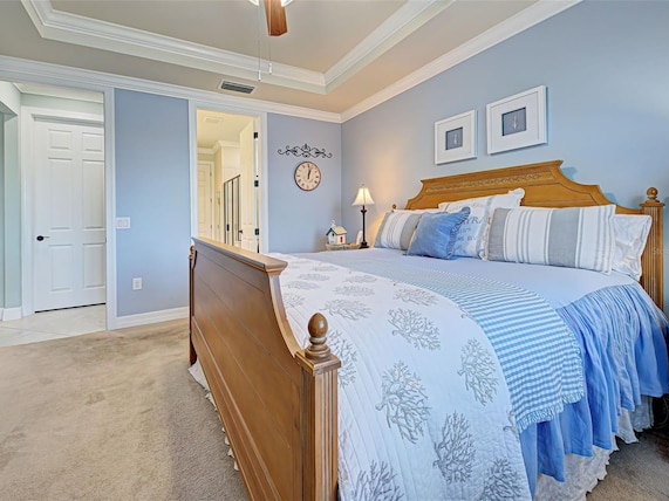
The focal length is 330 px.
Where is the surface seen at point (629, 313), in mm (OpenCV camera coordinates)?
(1306, 279, 1551)

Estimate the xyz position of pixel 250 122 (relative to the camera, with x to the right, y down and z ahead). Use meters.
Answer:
(-1.14, -1.71, 4.41)

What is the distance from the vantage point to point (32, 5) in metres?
2.23

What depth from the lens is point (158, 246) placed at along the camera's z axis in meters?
3.54

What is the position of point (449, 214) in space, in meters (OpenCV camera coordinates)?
(0.75, -0.24, 2.25)

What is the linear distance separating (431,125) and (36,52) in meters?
3.53

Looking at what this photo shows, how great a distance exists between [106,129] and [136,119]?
1.00ft

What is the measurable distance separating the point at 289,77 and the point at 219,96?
87 centimetres

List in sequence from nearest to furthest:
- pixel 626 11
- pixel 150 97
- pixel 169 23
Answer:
pixel 626 11, pixel 169 23, pixel 150 97

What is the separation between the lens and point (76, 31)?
102 inches

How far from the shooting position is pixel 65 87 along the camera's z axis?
3.06 metres

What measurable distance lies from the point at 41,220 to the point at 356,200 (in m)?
3.84

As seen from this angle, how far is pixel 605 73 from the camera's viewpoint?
82.5 inches

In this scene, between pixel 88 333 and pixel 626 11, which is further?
pixel 88 333

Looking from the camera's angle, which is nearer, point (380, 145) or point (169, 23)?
point (169, 23)

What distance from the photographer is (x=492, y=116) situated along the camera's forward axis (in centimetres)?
270

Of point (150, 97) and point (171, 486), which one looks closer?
point (171, 486)

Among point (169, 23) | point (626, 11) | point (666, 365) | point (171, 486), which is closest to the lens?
point (171, 486)

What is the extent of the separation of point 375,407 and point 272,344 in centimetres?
31

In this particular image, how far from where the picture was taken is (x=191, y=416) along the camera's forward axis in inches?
70.9

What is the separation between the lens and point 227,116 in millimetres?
4602

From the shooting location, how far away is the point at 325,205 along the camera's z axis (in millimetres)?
4620

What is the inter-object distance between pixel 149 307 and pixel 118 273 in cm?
47
